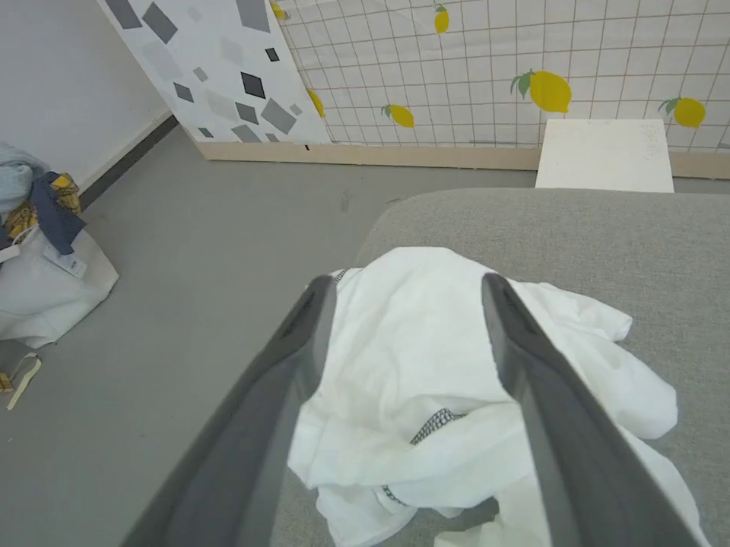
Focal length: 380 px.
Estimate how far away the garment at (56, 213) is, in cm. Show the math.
Physical size ≈ 16.3 cm
Opposite edges: (37, 178), (71, 241)
Size in the image = √((71 − 37)² + (241 − 178)²) = 72 px
Depth = focal length × physical size ÷ size in the image = 380 × 16.3 ÷ 72 = 86.0 cm
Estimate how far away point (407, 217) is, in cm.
40.5
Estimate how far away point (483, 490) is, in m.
0.161
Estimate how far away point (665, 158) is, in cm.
65.7
